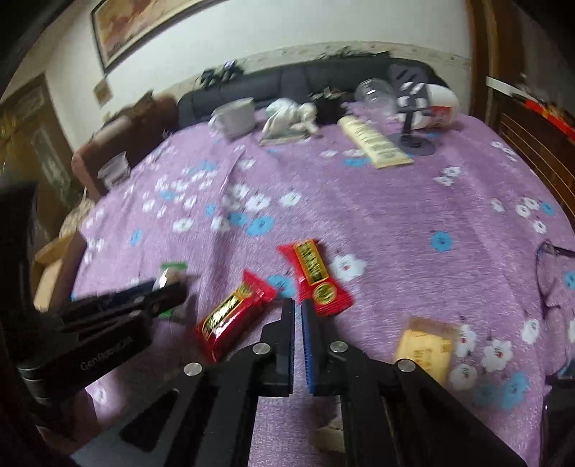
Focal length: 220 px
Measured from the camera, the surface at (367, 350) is 11.8 cm away.
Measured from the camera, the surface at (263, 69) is 113.9 cm away.
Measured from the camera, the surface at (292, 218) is 20.3 cm away.
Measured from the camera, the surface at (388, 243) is 16.5 cm away.
